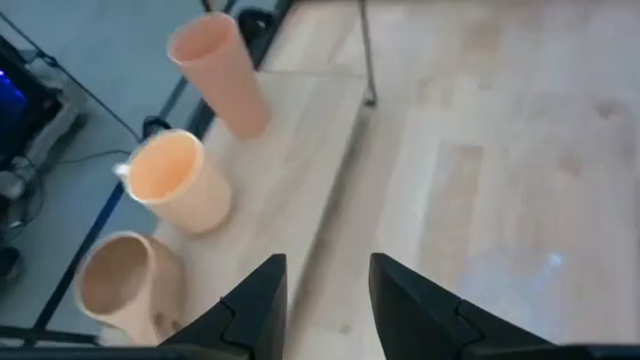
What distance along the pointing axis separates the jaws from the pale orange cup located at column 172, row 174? Approx. 283 mm.
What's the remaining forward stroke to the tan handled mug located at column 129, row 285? Around 247 mm forward.
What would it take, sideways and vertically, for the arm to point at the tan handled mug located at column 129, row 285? The offset is 190 mm to the left and 157 mm down.
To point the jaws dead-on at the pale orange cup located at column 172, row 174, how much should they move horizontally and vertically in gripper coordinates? The alignment correction needed for the pale orange cup located at column 172, row 174 in the gripper frame is 142 mm to the left and 44 mm down.
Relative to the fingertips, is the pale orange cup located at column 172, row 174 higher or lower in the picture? In the picture, the pale orange cup located at column 172, row 174 appears higher than the fingertips.
